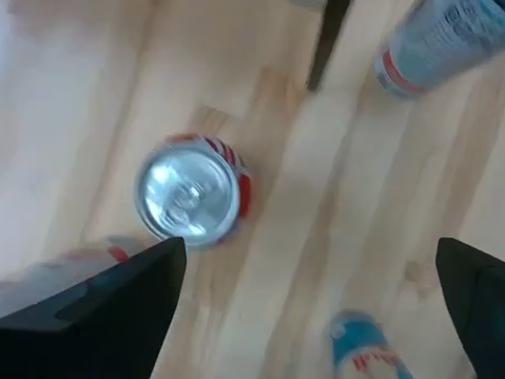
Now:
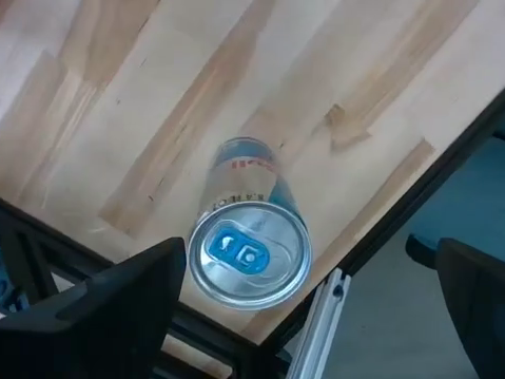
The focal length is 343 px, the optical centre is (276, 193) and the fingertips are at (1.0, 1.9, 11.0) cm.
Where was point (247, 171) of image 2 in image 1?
[370, 369]
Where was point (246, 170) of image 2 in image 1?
[368, 369]
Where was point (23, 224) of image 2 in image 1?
out of view
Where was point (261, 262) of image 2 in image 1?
out of view
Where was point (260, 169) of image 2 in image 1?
[380, 364]
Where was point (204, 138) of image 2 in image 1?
[312, 321]
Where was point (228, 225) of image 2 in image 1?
out of view
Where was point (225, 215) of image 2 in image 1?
out of view
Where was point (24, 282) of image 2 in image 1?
out of view
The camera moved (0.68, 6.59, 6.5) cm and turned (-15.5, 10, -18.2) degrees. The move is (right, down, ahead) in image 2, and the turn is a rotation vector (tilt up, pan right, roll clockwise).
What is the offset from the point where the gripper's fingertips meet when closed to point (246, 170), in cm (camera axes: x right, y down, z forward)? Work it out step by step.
Same point in image 1: (368, 369)
Lens distortion: small
Corrected for the turn = (368, 369) rotated by (15.5, -10, 18.2) degrees = (262, 271)
Disparity in y = 271 - 170 = 101 px
Pixels from centre = 271 - 193 = 78 px
Depth = (focal length × move down - pixels from centre × move ahead) / disparity = (343 × 6.59 - 78 × 6.5) / 101 = (2260.37 - 507) / 101 = 1753.37 / 101 = 17.4 cm
Right of the camera = (x - centre x) × depth / focal length = (246 - 276) × 17.4 / 343 = -1.5 cm
Down from the camera = (y - centre y) × depth / focal length = (170 - 193) × 17.4 / 343 = -1.2 cm
From the fingertips = (right, down, depth) - fingertips = (-1.5, -1.2, 17.4) - (1.0, 1.9, 11.0) = (-2.5, -3.1, 6.4) cm
Between the fingers? no
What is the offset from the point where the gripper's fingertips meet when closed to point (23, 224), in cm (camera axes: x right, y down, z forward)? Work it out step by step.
Same point in image 1: out of view, so can't triangulate
Depth ≈ 24.4 cm
Right of the camera ≈ -18.2 cm
Down from the camera ≈ 2.2 cm
From the fingertips = (right, down, depth) - fingertips = (-18.2, 2.2, 24.4) - (1.0, 1.9, 11.0) = (-19.2, 0.3, 13.4) cm
Between the fingers? no
